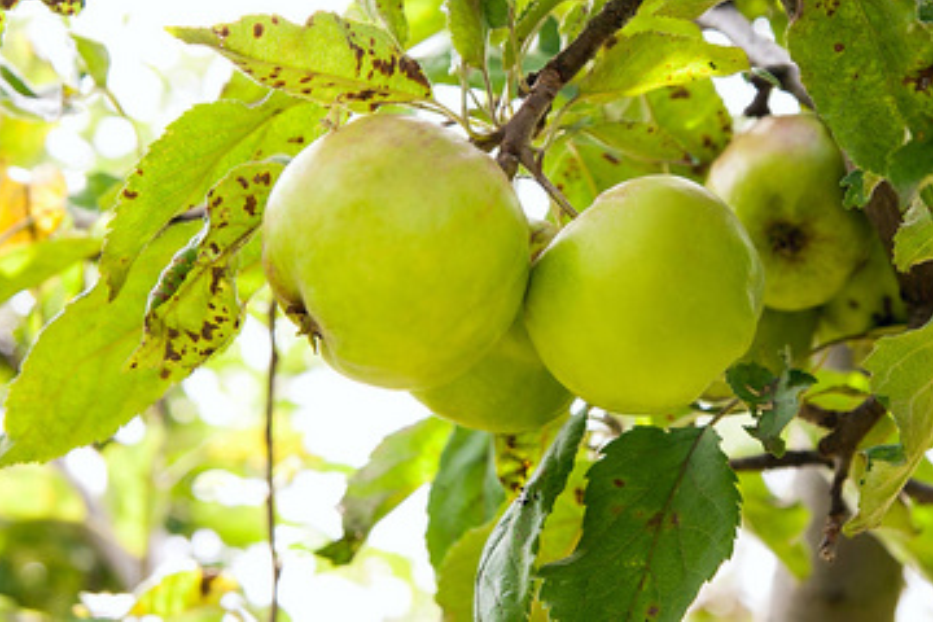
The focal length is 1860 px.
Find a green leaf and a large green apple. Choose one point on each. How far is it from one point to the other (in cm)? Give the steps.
Green leaf: pixel (864, 34), depth ≈ 51.0 cm
Large green apple: pixel (397, 250), depth ≈ 51.8 cm
Gap in the image plane ≈ 14.2 cm
Depth gap = 51.8 - 51.0 = 0.8 cm
Total distance = √(gap in the image plane² + depth gap²) = √(14.2² + 0.8²) = 14.2 cm
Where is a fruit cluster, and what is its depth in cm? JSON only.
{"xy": [568, 307], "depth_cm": 54.3}
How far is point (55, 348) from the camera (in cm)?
63.1
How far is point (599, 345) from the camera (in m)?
0.539
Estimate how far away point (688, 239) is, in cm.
54.8
